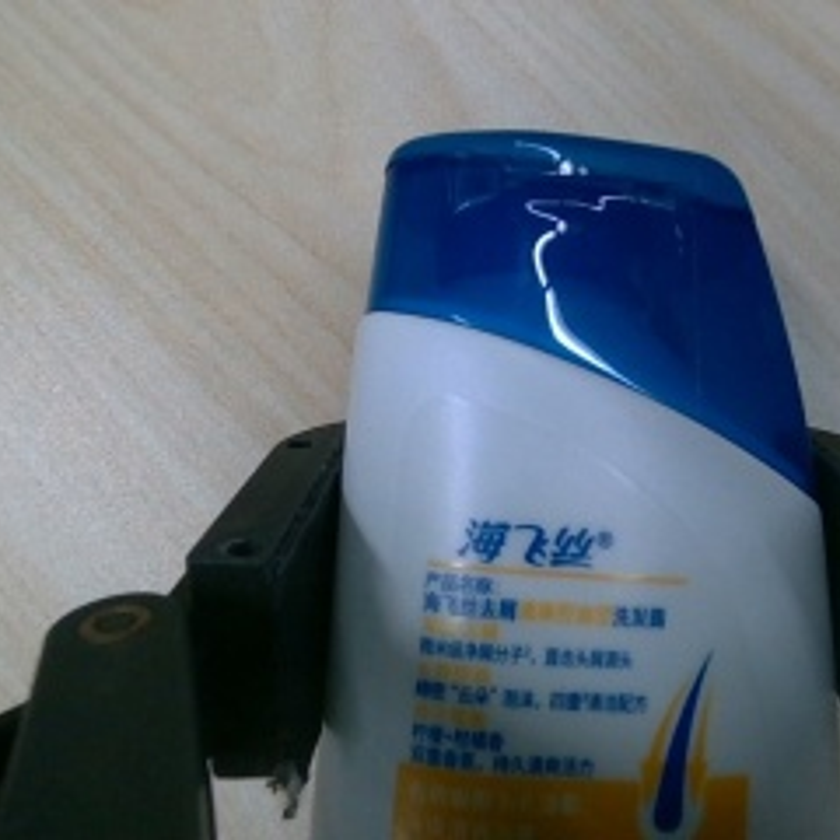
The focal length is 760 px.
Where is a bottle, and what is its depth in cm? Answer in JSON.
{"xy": [582, 673], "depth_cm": 6.2}
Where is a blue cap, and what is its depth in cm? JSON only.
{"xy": [572, 243], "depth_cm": 7.0}
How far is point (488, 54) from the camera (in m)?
0.12
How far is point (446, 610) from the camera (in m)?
0.06
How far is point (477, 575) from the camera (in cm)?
6.4
